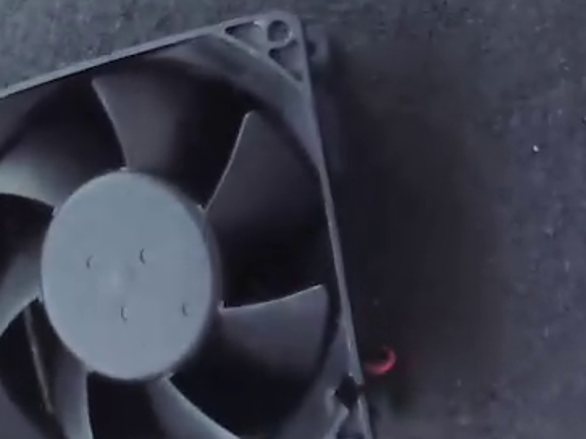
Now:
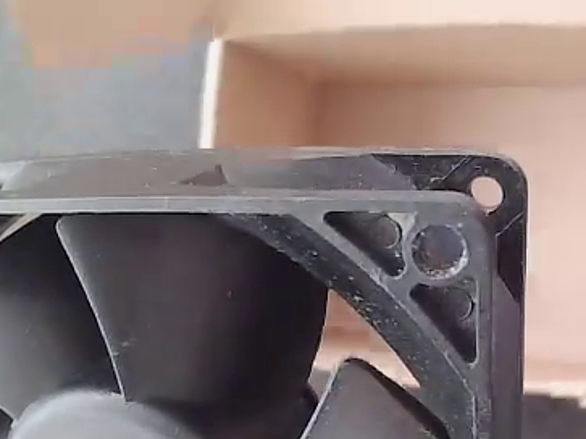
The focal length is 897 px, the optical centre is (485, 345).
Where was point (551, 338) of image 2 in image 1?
out of view
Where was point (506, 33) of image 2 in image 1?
out of view
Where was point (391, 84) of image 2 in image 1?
out of view
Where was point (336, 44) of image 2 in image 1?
out of view
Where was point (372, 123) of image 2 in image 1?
out of view
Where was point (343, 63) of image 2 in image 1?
out of view
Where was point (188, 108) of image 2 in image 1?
out of view
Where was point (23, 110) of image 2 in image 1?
out of view
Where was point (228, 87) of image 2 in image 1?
out of view
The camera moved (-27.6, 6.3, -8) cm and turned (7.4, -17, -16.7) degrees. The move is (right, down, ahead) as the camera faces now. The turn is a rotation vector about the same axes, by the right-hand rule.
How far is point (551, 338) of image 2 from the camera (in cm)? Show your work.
Match in image 1: out of view, so can't triangulate
Depth ≈ 37.5 cm
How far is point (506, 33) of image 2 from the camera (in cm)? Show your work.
Match in image 1: out of view, so can't triangulate
Depth ≈ 29.0 cm
